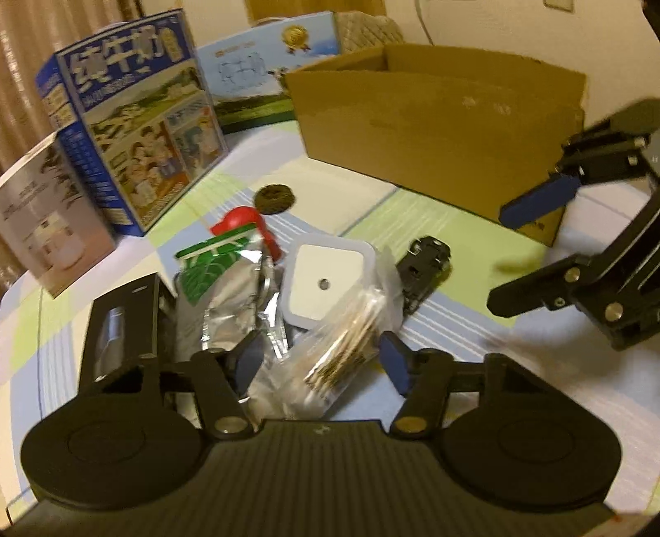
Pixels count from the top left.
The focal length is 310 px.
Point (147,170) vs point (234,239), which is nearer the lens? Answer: Of point (234,239) and point (147,170), the one nearer the lens is point (234,239).
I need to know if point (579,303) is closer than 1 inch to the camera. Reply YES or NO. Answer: NO.
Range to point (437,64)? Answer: In this image, the depth of point (437,64) is roughly 15 inches.
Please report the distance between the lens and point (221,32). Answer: The distance from the camera to point (221,32) is 24 inches.
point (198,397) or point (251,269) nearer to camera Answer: Out of point (198,397) and point (251,269), closest to the camera is point (198,397).
